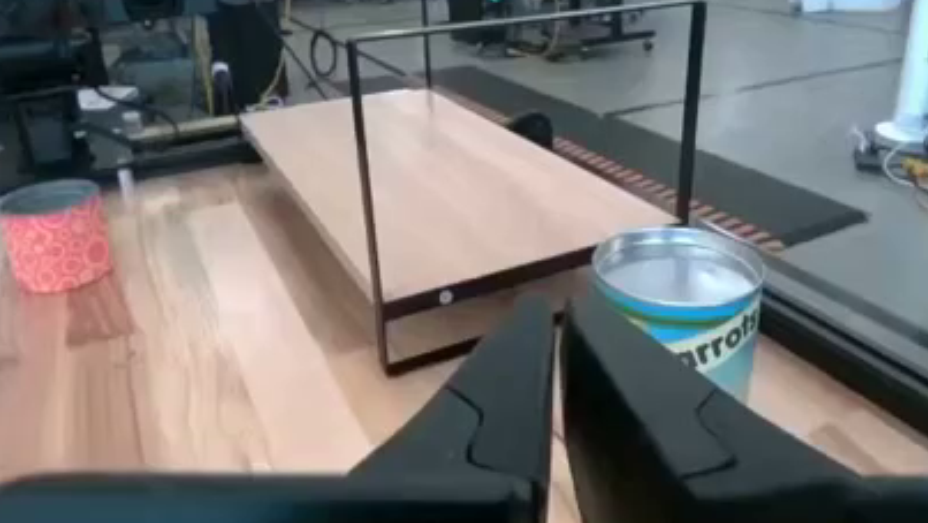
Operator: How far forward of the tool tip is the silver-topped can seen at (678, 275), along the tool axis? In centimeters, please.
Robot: That'd be 17.4 centimeters.
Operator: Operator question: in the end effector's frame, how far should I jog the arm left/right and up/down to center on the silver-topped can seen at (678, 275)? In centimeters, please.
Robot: Shift 6.7 centimeters to the right and 7.8 centimeters down.
